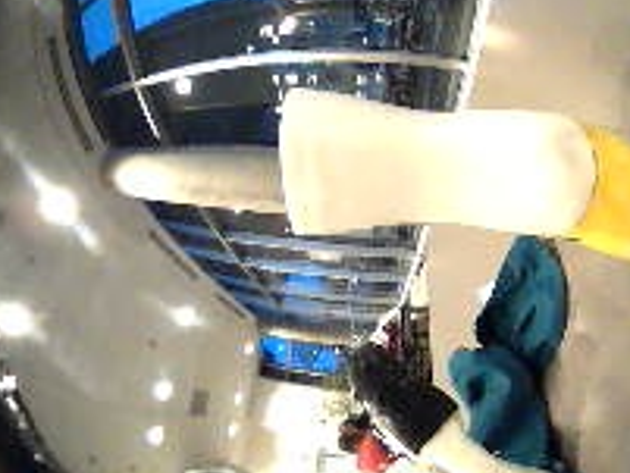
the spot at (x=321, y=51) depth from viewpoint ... 147.4 centimetres
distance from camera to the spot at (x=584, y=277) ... 13.9 centimetres
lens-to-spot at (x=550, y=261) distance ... 18.7 centimetres
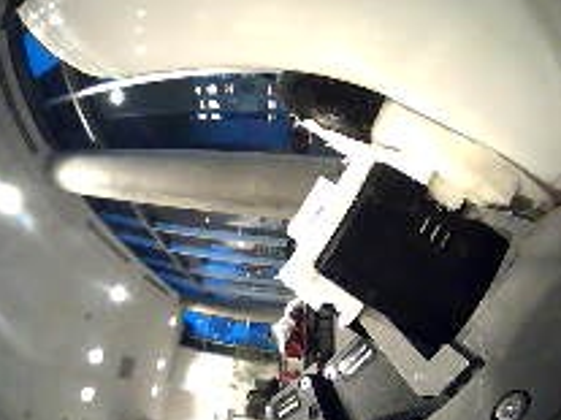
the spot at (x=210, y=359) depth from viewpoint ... 524.6 centimetres
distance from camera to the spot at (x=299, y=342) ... 152.7 centimetres
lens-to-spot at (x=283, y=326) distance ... 169.1 centimetres
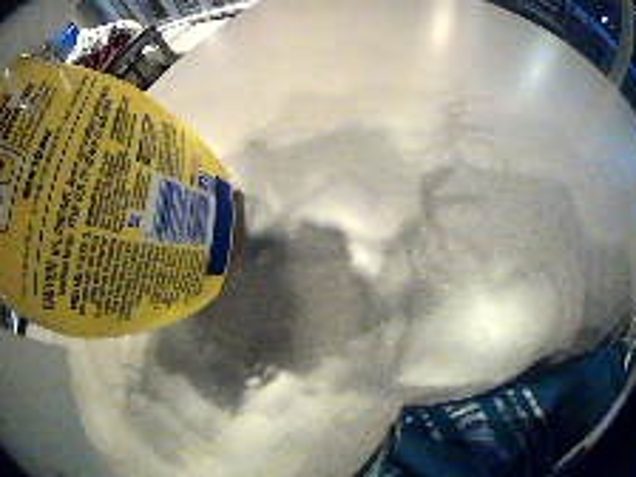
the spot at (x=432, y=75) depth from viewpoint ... 13.3 centimetres
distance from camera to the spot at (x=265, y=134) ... 14.1 centimetres
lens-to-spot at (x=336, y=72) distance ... 14.8 centimetres
